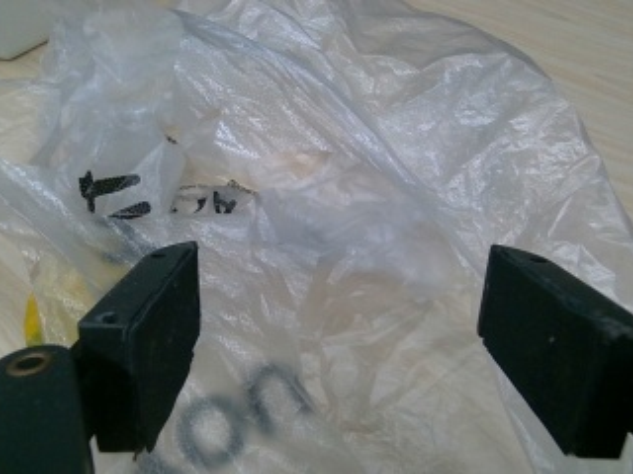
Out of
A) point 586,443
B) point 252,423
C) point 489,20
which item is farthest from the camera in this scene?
point 489,20

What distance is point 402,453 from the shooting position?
0.16 meters

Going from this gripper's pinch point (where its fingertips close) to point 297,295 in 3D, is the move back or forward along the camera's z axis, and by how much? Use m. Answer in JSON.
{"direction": "forward", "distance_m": 0.084}

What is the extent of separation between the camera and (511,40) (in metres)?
0.32

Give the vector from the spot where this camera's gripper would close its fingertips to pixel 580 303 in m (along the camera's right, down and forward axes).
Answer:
(0.040, 0.005, -0.039)

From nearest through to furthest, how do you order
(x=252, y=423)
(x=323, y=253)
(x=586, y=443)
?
(x=586, y=443), (x=252, y=423), (x=323, y=253)

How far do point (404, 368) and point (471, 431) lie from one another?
3.3cm

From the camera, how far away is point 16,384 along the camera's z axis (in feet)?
0.19

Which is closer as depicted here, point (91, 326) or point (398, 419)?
point (91, 326)

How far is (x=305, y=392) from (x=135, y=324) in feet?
0.40

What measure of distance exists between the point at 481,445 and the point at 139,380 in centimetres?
14.5

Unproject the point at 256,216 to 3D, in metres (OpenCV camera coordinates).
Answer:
(-0.030, -0.010, 0.209)

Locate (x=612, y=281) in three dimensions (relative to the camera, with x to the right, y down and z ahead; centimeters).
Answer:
(13.6, 2.1, 20.3)

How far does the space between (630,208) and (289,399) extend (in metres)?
0.21

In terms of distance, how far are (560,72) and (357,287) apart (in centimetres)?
22.3

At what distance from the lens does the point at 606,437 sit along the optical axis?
7.1cm

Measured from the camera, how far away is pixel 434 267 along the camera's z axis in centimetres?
20.3

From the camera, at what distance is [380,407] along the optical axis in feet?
0.56

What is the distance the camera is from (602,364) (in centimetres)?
6.7

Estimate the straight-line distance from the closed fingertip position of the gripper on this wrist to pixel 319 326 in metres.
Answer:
0.08

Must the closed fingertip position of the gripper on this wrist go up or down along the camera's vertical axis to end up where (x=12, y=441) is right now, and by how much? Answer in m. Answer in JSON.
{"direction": "down", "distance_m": 0.017}

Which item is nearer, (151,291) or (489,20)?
(151,291)

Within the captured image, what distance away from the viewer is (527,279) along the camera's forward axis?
0.09 metres

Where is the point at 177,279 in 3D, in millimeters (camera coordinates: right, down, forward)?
(-27, 8, 82)

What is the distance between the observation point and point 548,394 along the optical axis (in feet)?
0.26

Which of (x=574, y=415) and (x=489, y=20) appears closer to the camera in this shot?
(x=574, y=415)

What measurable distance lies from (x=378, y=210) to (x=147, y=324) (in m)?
0.16
